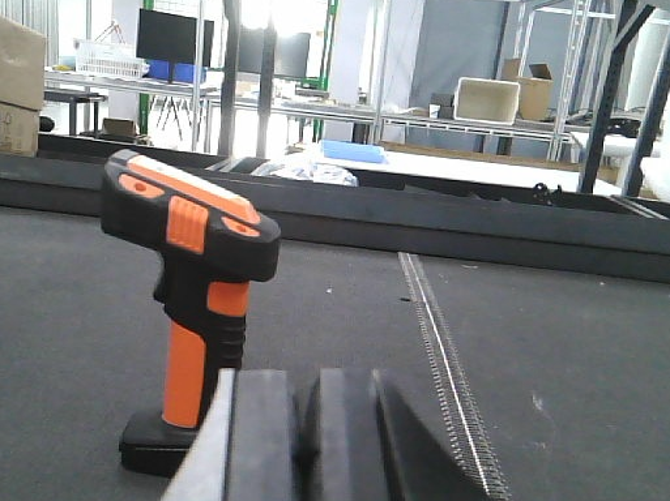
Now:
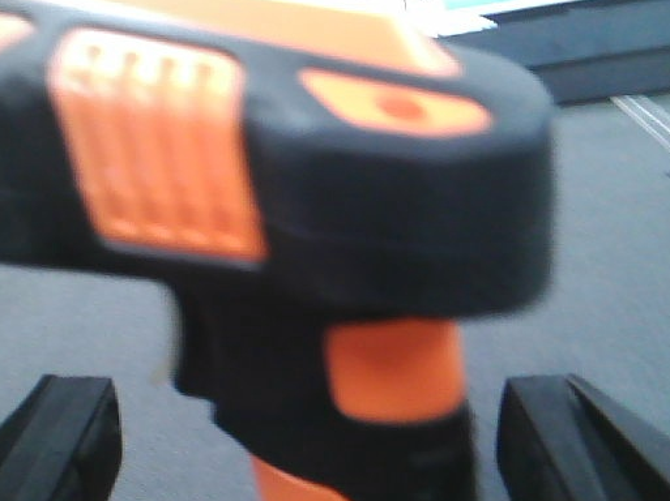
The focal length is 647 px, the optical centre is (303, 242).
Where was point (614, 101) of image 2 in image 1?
[399, 254]
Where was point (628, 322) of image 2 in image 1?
[344, 356]
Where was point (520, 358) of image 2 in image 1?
[288, 361]
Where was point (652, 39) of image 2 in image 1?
[425, 221]
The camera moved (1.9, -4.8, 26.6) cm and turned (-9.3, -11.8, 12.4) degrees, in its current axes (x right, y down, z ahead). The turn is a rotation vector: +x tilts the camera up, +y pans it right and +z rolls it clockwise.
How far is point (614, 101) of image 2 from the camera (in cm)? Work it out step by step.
In image 1: (399, 254)
Lens distortion: small
Corrected for the turn = (399, 254) rotated by (9.3, 11.8, -12.4) degrees = (532, 109)
Disparity in x = 532 − 614 = -82 px
Pixels from centre = 532 − 303 = 229 px
Depth = (focal length × move right − pixels from centre × move ahead) / disparity = (647 × 1.9 − 229 × 26.6) / (-82) = (1229.3 − 6091.4) / (-82) = -4862.1 / (-82) = 59.3 cm
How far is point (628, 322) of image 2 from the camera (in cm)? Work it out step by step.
In image 1: (344, 356)
Lens distortion: small
Corrected for the turn = (344, 356) rotated by (9.3, 11.8, -12.4) degrees = (492, 226)
Disparity in x = 492 − 628 = -136 px
Pixels from centre = 492 − 303 = 189 px
Depth = (focal length × move right − pixels from centre × move ahead) / disparity = (647 × 1.9 − 189 × 26.6) / (-136) = (1229.3 − 5027.4) / (-136) = -3798.1 / (-136) = 27.9 cm
